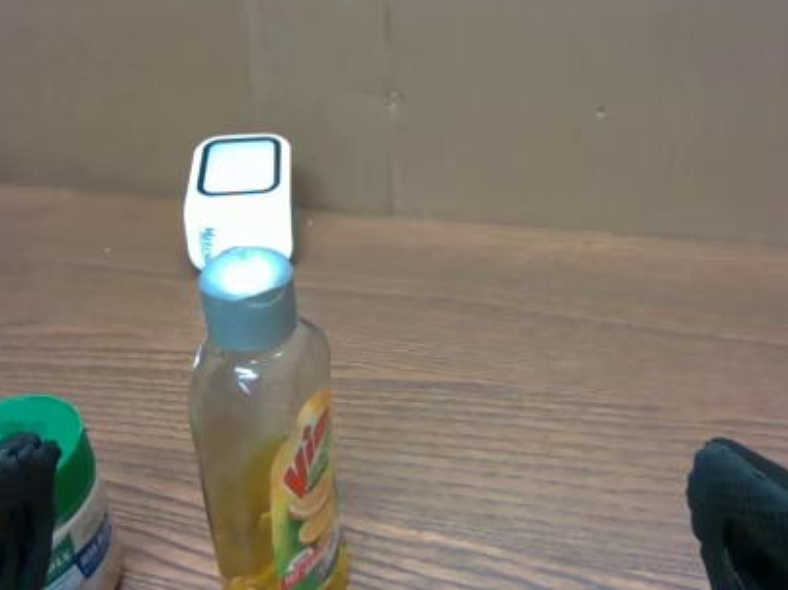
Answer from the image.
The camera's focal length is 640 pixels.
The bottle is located one hundred twenty-five millimetres from the end effector's fingertips.
